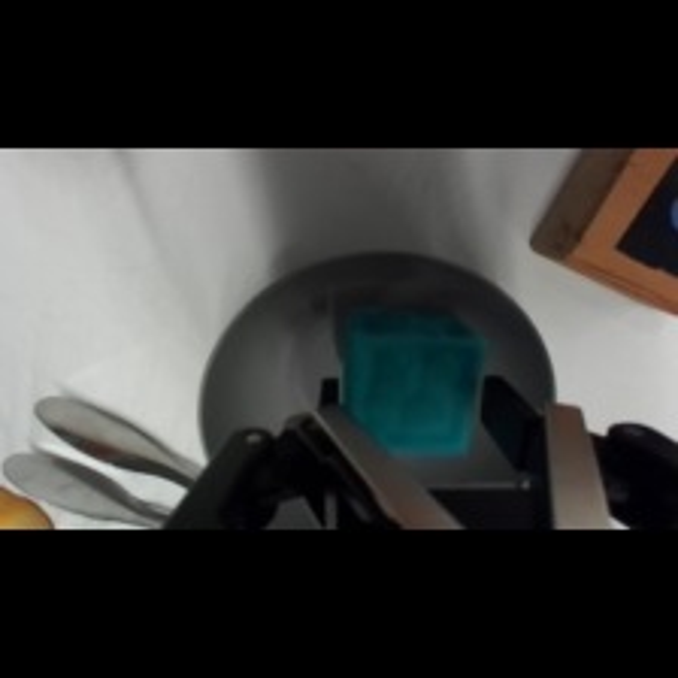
Q1. is the spot at pixel column 364, row 246 closer than 300 millimetres to the camera
(Y/N)
A1. Y.

Q2. Given 100 millimetres, is the spot at pixel column 649, row 258 nearer the camera than that? (Y/N)
A2. N.

Q3. Which of the spot at pixel column 437, row 416 and the spot at pixel column 622, row 410 is at the greater distance from the camera?
A3. The spot at pixel column 622, row 410.

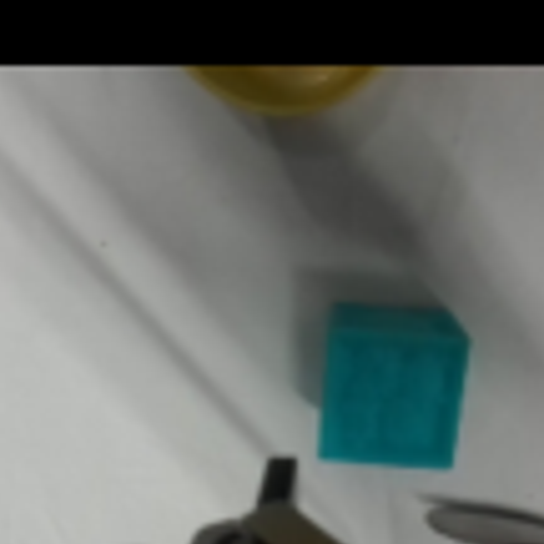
Q4. is the spot at pixel column 345, row 314 closer than 440 millimetres to the camera
(Y/N)
A4. Y.

Q5. Given 500 millimetres, is the spot at pixel column 430, row 365 nearer the camera than that? (Y/N)
A5. Y.

Q6. Which of the spot at pixel column 496, row 163 and the spot at pixel column 460, row 380 is at the greater distance from the camera?
A6. The spot at pixel column 496, row 163.

